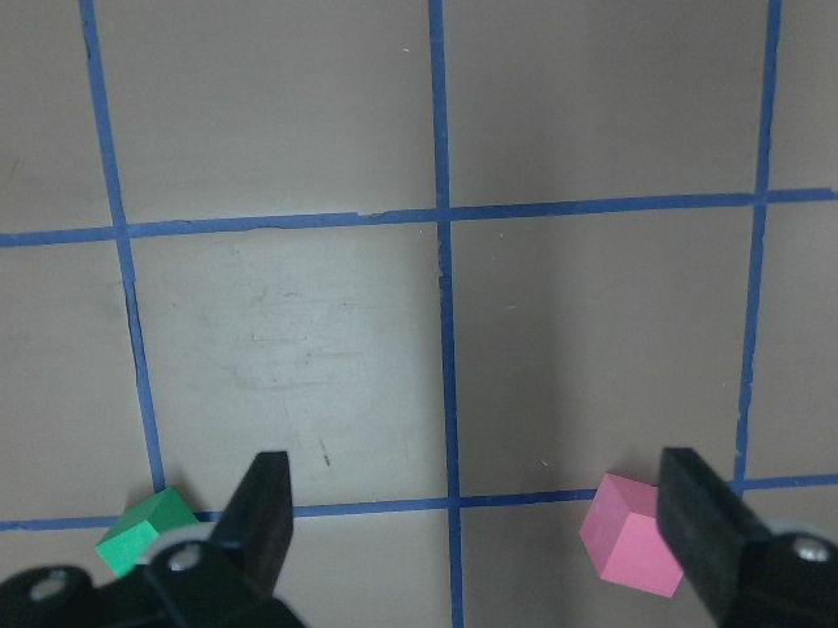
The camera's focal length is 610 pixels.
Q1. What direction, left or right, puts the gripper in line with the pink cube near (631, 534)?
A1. right

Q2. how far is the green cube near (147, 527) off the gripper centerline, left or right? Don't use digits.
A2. nine inches left

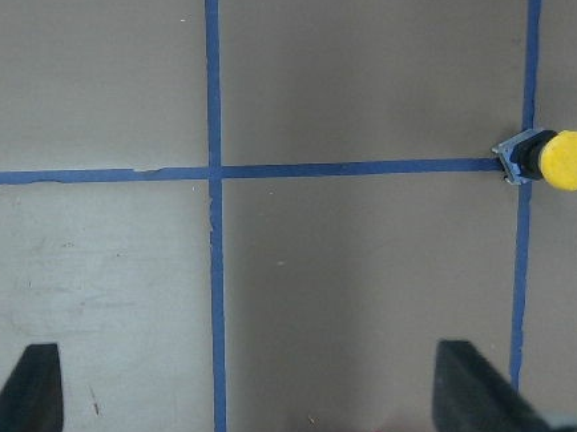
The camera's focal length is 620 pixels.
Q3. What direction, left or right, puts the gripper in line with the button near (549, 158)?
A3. right

